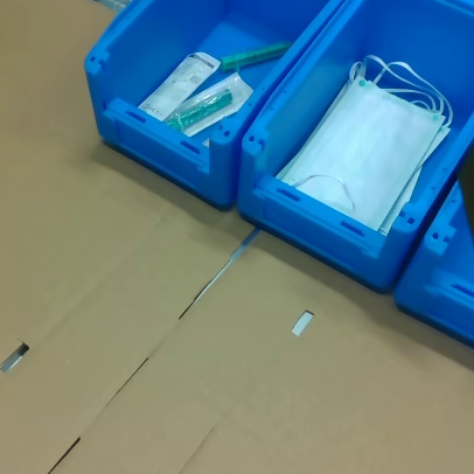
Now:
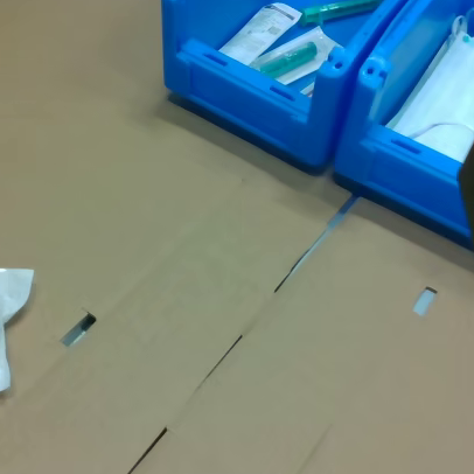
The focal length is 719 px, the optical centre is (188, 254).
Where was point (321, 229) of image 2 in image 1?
[225, 260]
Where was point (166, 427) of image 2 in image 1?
[79, 437]
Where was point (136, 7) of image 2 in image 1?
[80, 52]
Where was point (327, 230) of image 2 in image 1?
[230, 261]
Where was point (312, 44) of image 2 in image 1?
[228, 92]
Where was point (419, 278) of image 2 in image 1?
[300, 302]
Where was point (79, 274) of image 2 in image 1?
[17, 309]
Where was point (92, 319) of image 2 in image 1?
[26, 347]
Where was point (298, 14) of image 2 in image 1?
[217, 63]
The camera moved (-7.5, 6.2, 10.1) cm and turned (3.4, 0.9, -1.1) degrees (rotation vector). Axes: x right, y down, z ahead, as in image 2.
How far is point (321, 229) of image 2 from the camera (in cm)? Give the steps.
Same point in image 1: (225, 260)
Lens distortion: small
With the camera's turn undone = (225, 260) rotated by (-3.4, -0.9, 1.1) degrees = (213, 303)
Shift in x = 213 - 321 = -108 px
Pixels from centre = 213 - 188 = 25 px
Depth = (focal length * move right - pixels from centre * move ahead) / shift = (719 * (-7.5) - 25 * 10.1) / (-108) = (-5392.5 - 252.5) / (-108) = -5645 / (-108) = 52.3 cm
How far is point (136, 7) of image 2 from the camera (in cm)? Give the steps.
Same point in image 1: (80, 52)
Lens distortion: small
With the camera's turn undone = (80, 52) rotated by (-3.4, -0.9, 1.1) degrees = (74, 95)
Shift in y = 95 - 7 = 88 px
Pixels from centre = 95 - 254 = -159 px
Depth = (focal length * move down - pixels from centre * move ahead) / shift = (719 * 6.2 - (-159) * 10.1) / 88 = (4457.8 - (-1605.9)) / 88 = 6063.7 / 88 = 68.9 cm
